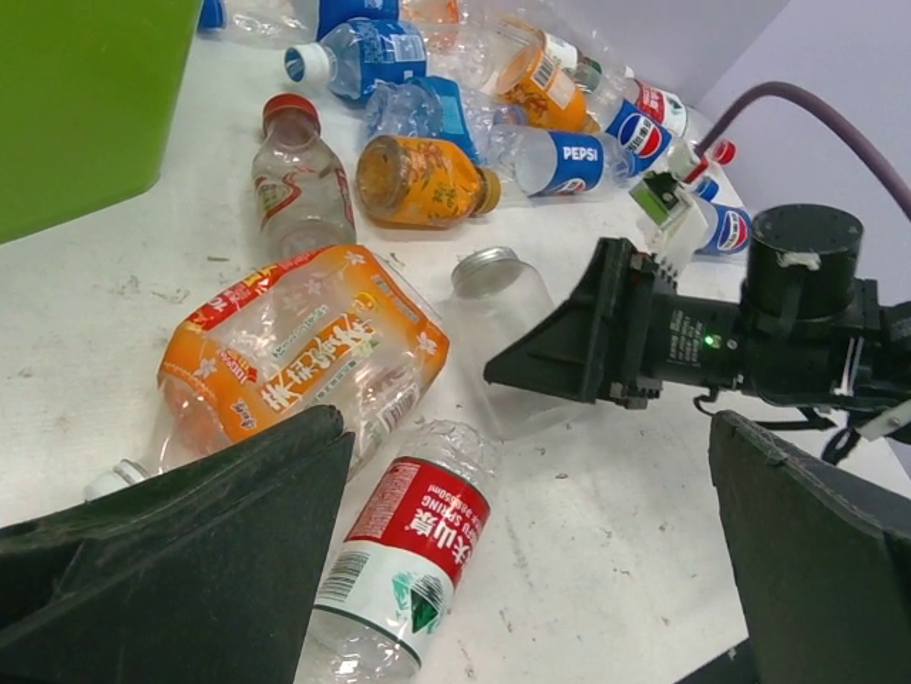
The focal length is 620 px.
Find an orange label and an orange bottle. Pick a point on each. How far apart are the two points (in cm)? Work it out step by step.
Orange label: pixel (355, 314), depth ≈ 35.4 cm
Orange bottle: pixel (426, 188), depth ≈ 46.1 cm
Difference across the image ≈ 10.2 cm
Depth difference = 46.1 − 35.4 = 10.7 cm
Total distance = √(difference across the image² + depth difference²) = √(10.2² + 10.7²) = 14.8 cm
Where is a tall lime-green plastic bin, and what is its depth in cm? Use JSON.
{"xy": [64, 67], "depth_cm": 27.5}
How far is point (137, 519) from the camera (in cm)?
7.8
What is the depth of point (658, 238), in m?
0.405
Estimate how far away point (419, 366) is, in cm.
36.2
